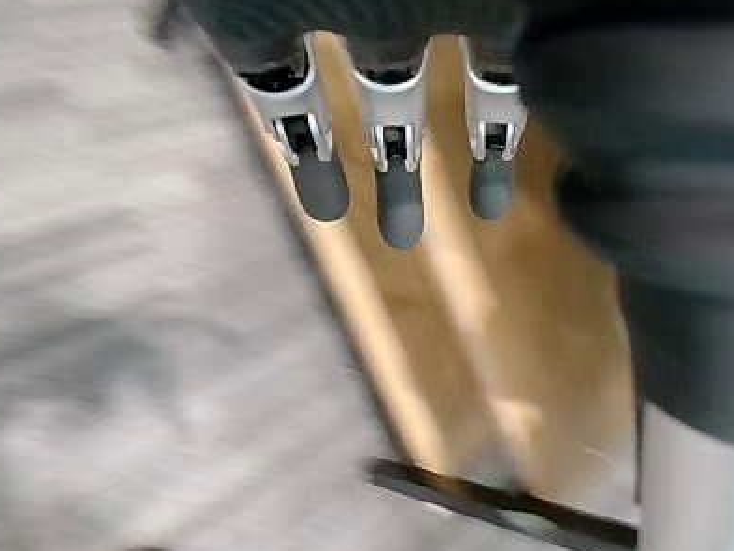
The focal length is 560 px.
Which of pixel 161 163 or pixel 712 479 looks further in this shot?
pixel 161 163

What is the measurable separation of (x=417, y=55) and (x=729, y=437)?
0.224 feet

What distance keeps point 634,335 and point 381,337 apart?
534 millimetres

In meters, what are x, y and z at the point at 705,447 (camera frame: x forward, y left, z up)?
(0.064, -0.042, -0.021)

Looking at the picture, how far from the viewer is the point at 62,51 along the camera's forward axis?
591 mm

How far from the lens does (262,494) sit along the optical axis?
62.6cm

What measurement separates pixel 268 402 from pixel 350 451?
12.3 centimetres

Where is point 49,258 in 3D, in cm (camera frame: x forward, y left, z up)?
(56.0, 28.6, 1.3)

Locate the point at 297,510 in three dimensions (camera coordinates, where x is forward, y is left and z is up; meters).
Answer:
(0.643, 0.077, -0.270)

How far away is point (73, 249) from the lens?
1.874 ft

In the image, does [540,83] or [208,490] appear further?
[208,490]

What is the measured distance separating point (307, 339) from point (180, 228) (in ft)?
0.60

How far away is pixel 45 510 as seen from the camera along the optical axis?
52.8cm

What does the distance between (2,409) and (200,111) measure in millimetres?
348

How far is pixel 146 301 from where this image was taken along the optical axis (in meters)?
0.60

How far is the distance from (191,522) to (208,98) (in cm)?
45.0

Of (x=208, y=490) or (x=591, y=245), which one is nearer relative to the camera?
(x=591, y=245)

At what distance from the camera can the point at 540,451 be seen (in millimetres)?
457

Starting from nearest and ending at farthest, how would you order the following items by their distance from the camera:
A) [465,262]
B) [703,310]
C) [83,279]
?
[703,310] → [465,262] → [83,279]

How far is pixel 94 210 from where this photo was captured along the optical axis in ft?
1.92

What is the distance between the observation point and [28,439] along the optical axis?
1.740ft

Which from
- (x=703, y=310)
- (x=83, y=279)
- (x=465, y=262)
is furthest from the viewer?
(x=83, y=279)

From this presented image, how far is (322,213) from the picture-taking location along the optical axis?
6.55 inches
